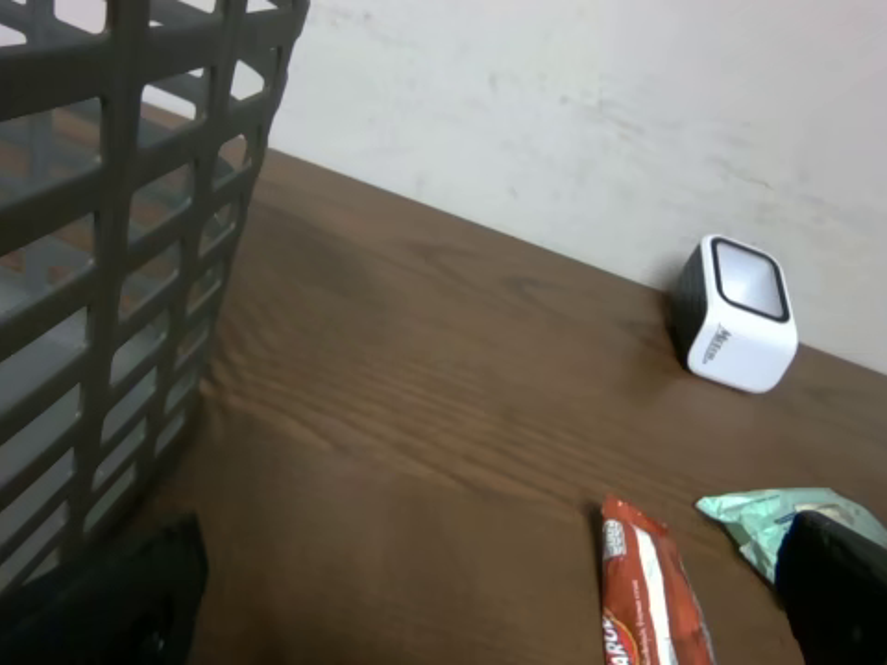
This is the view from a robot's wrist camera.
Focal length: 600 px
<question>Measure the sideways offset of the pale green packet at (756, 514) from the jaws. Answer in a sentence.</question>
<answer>With respect to the gripper tips, the lateral displacement of the pale green packet at (756, 514) is 16.2 cm to the right.</answer>
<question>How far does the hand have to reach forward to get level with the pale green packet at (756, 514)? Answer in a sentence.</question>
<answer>The fingertips would draw even with the pale green packet at (756, 514) after a forward move of 20.5 cm.</answer>
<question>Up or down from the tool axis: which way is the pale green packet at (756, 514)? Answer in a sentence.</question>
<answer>For pointing at the pale green packet at (756, 514), the required vertical shift in the tool frame is down.</answer>
